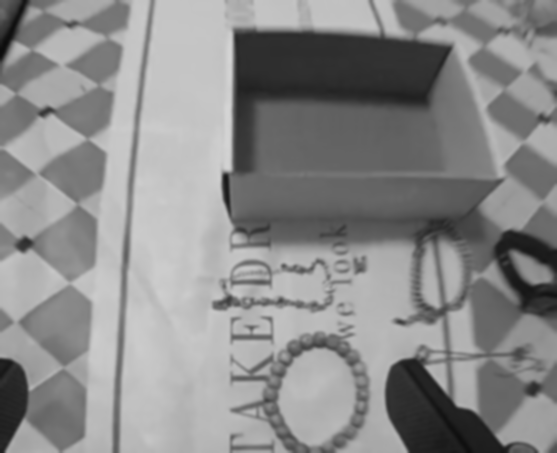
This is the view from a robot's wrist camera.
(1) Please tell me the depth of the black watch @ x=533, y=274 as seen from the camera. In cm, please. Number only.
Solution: 31.1
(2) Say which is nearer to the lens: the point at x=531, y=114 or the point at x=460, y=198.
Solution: point at x=460, y=198
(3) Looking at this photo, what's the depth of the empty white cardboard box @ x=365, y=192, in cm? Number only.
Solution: 27.2
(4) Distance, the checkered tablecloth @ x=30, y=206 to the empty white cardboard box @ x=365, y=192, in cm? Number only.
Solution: 24.6
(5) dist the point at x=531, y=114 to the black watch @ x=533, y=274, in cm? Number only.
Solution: 16.5
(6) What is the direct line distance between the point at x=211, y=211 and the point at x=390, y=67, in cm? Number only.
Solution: 18.3
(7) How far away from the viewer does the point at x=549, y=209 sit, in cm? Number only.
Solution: 33.5
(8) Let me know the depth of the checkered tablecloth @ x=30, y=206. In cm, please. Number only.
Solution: 29.9
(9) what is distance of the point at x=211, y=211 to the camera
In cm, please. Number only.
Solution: 31.0
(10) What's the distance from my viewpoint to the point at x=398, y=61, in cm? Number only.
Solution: 32.2
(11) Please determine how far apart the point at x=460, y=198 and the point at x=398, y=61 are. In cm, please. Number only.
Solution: 11.9
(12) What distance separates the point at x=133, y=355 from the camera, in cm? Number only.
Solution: 26.7
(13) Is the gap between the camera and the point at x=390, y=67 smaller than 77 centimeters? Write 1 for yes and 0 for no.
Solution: 1
